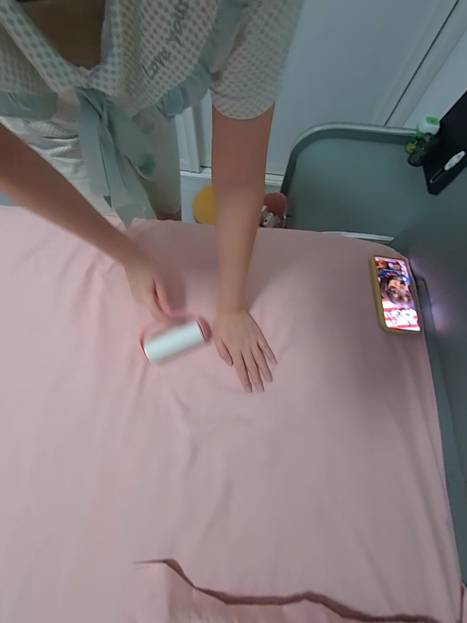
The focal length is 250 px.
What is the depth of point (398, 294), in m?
0.495
